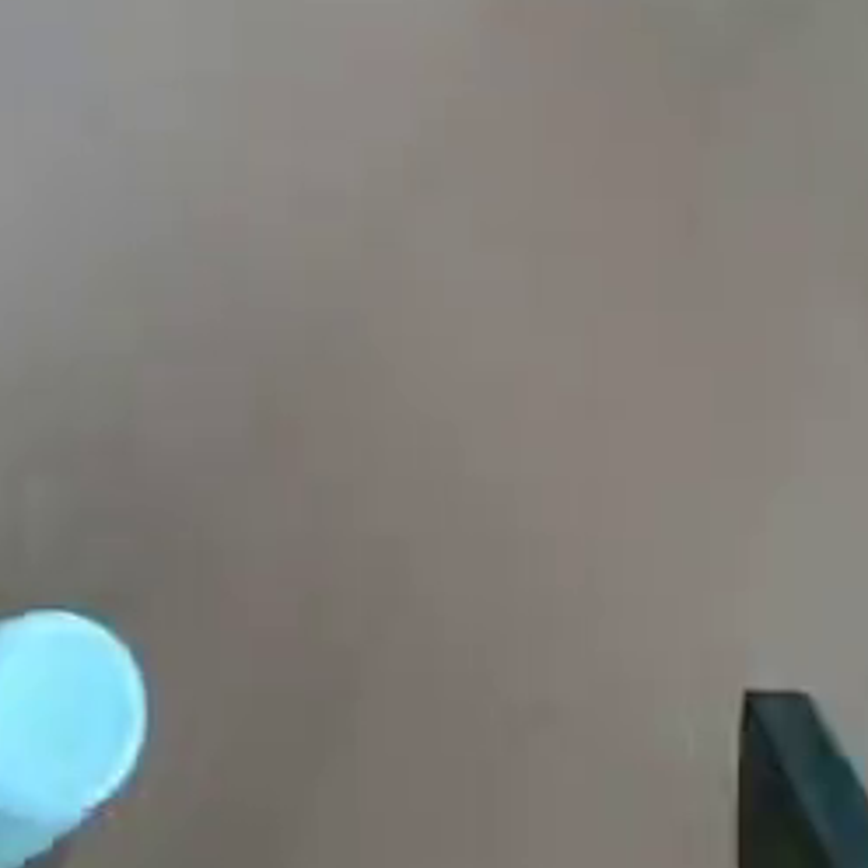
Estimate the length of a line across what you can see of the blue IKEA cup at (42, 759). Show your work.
Real size ≈ 6.3 cm
Edge pixels: (14, 617), (58, 840)
Size in pixels = √((58 - 14)² + (840 - 617)²) = 227 px
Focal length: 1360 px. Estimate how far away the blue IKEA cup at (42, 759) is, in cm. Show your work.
Depth = focal length · real size / size in pixels = 1360 · 6.3 / 227 = 37.7 cm
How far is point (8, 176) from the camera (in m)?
0.539
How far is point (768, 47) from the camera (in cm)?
83.8
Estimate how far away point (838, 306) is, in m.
0.765
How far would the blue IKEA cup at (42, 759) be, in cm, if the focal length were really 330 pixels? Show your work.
Depth = focal length · real size / size in pixels = 330 · 6.3 / 227 = 9.2 cm
